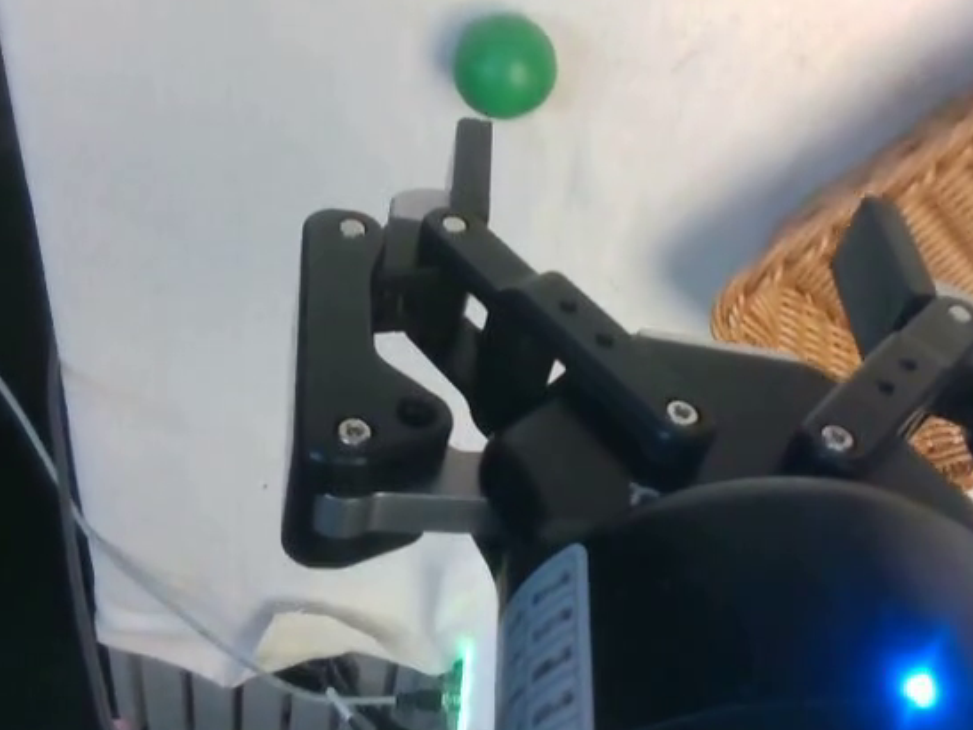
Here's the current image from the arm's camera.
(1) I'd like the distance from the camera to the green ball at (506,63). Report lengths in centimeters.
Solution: Roughly 44.6 cm
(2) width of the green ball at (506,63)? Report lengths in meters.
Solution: Roughly 0.044 m
